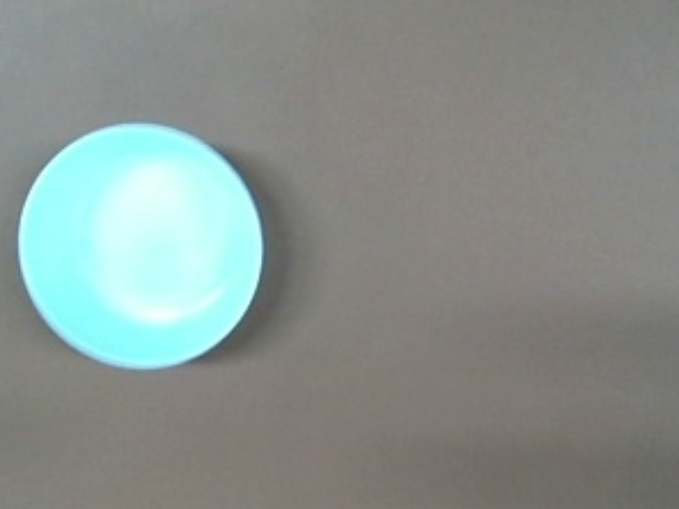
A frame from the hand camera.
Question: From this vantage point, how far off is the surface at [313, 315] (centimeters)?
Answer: 48.9 centimeters

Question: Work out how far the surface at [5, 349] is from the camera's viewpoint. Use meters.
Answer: 0.493 meters

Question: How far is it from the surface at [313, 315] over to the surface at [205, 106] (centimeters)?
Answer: 12.6 centimeters

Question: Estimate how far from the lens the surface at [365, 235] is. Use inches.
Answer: 19.0 inches

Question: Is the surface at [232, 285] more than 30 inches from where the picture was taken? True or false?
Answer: false

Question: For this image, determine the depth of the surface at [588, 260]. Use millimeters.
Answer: 483 millimeters

